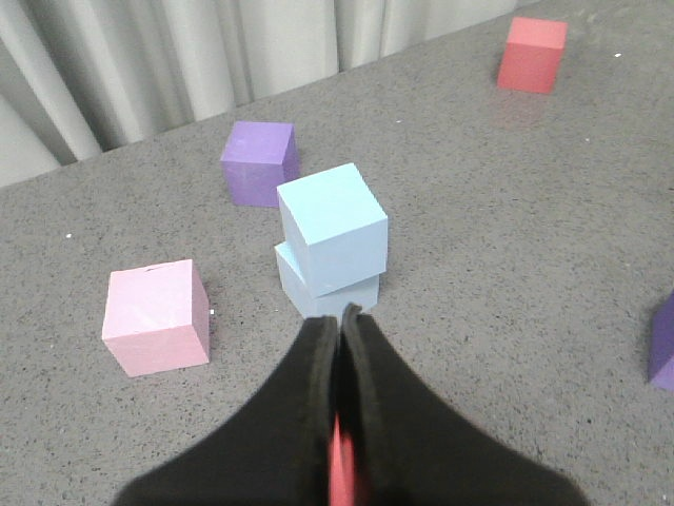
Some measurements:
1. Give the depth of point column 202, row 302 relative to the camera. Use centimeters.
~41.7 cm
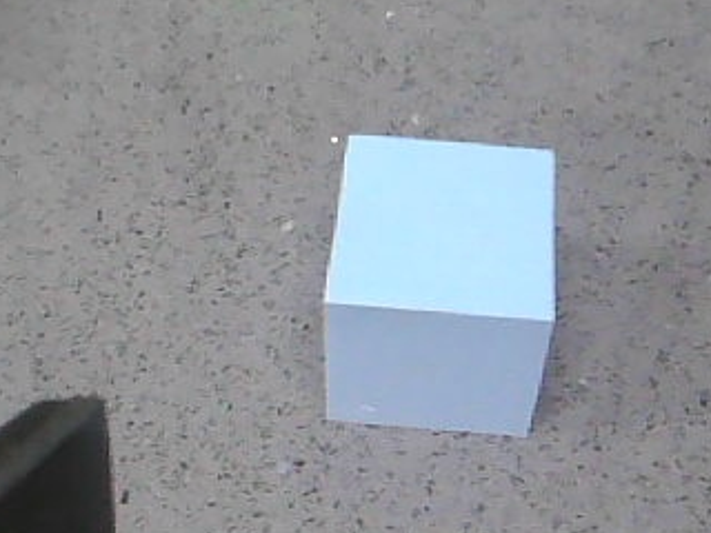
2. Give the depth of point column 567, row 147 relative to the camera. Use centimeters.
~39.2 cm
